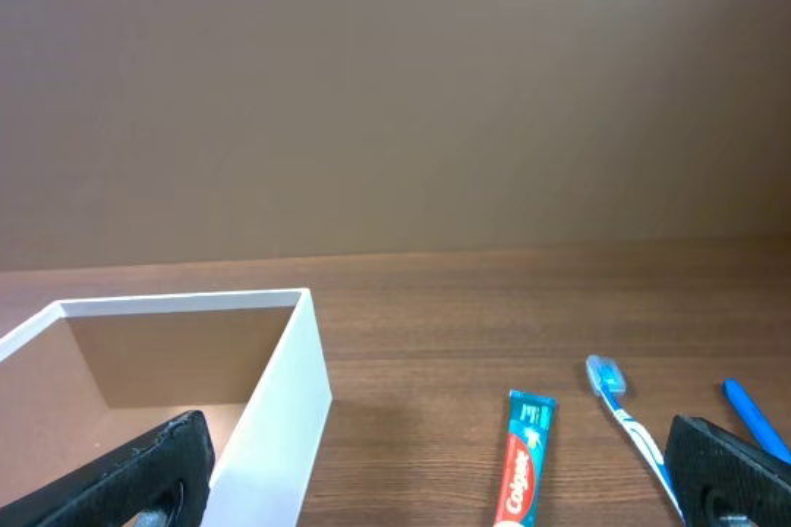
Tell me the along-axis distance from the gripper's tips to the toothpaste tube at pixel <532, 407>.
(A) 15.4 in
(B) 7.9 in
(B)
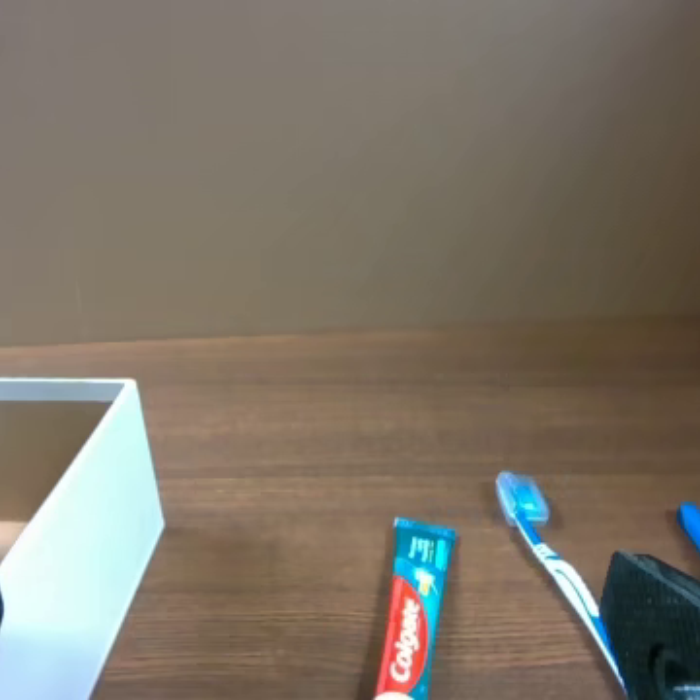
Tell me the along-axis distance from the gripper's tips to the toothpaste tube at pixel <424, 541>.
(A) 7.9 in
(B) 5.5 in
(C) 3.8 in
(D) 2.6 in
(A)
